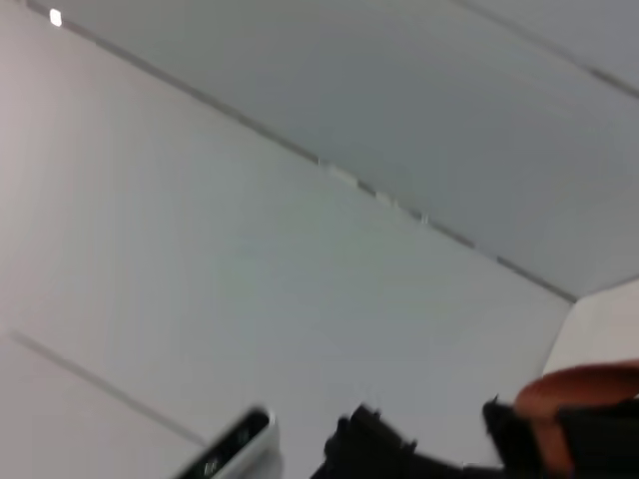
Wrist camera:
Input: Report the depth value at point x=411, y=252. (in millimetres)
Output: The camera sees point x=411, y=252 at a depth of 838 millimetres.
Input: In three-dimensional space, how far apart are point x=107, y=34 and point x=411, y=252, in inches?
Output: The distance separating point x=107, y=34 and point x=411, y=252 is roughly 20.2 inches.
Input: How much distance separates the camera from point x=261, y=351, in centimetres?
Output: The distance from the camera to point x=261, y=351 is 79.0 centimetres.
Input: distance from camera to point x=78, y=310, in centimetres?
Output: The z-distance from the camera to point x=78, y=310 is 78.2 centimetres.
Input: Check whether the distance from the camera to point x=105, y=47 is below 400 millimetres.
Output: No.
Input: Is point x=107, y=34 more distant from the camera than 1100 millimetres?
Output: No.
